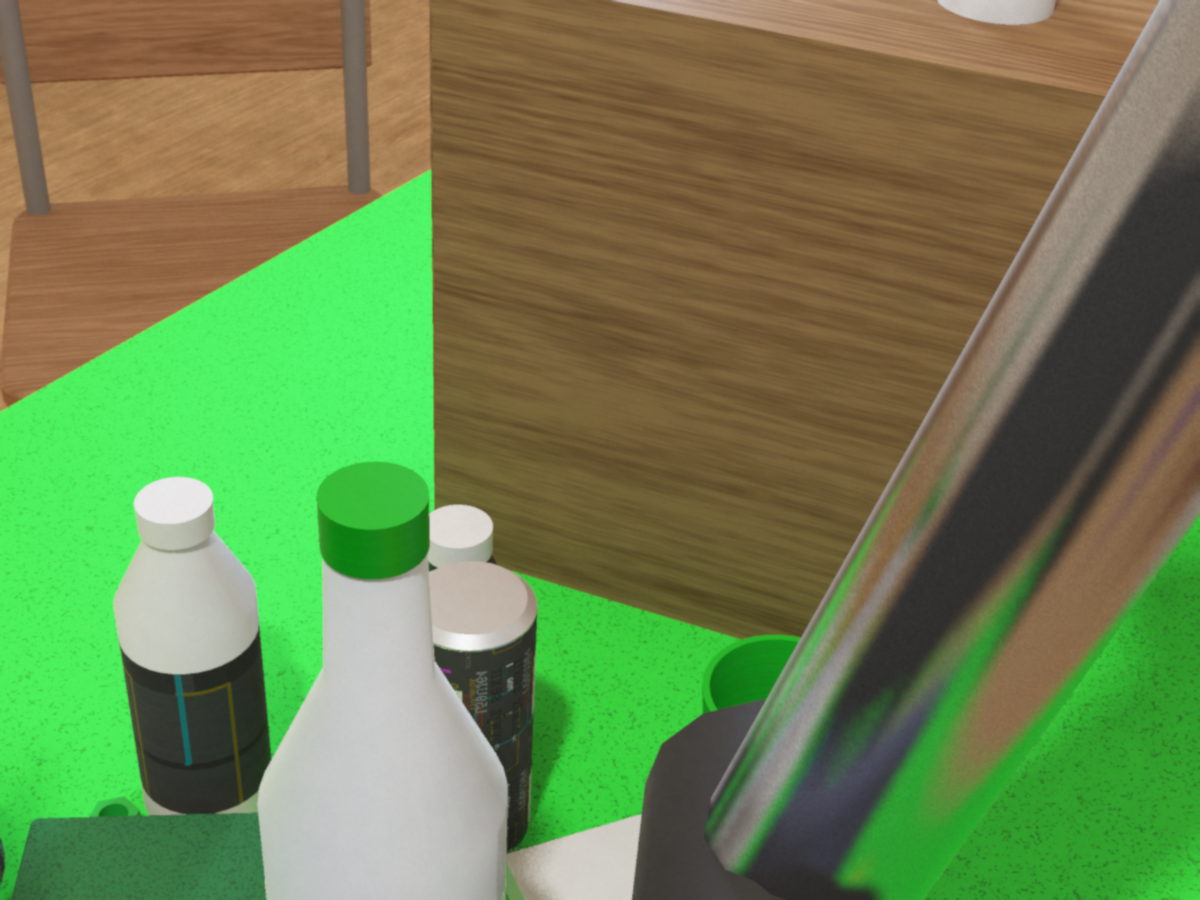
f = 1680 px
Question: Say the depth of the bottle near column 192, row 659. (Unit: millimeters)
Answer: 674

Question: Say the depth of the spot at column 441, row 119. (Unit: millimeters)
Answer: 758

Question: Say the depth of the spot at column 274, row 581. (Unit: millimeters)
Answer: 876

